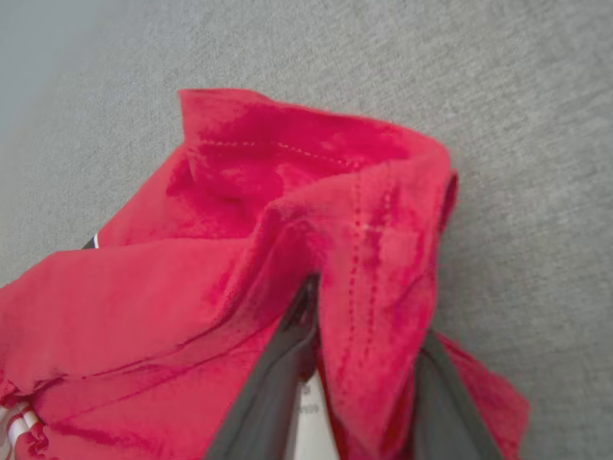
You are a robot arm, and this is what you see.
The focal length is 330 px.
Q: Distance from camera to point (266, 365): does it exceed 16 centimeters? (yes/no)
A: no
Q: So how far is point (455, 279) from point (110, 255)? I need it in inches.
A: 4.8 inches
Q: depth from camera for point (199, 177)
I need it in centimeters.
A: 10.3 centimeters
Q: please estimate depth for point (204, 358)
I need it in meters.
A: 0.104 meters
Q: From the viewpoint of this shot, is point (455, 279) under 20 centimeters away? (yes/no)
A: yes
